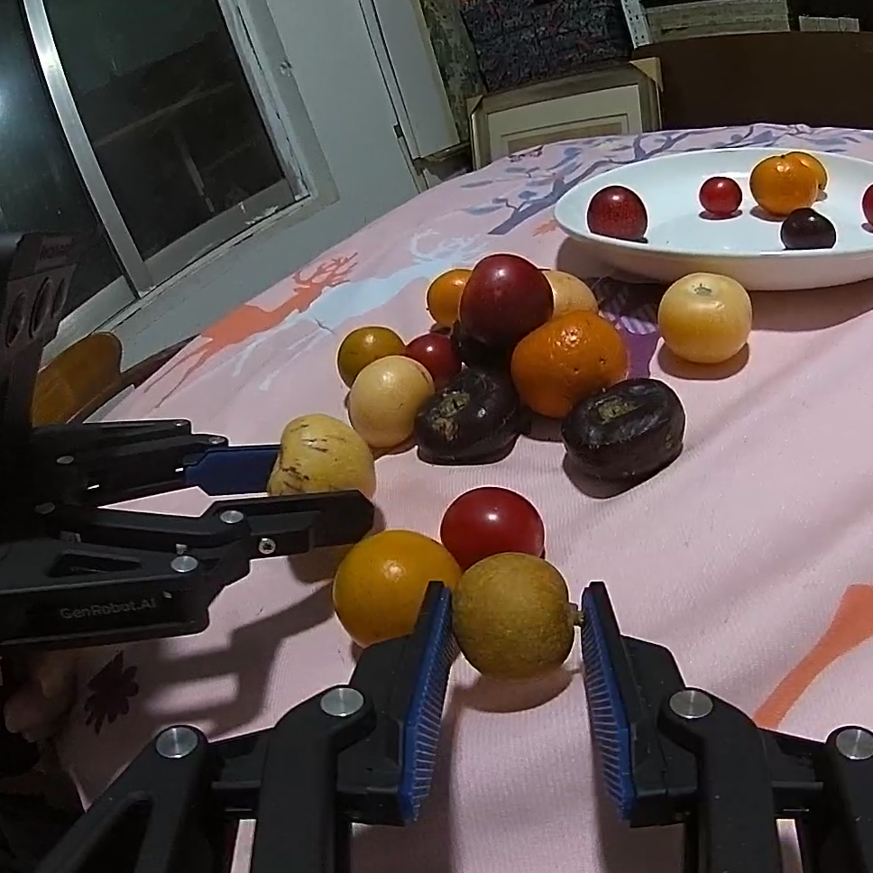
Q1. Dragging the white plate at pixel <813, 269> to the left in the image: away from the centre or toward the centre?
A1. toward the centre

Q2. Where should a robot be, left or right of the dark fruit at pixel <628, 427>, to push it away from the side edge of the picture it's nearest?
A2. right

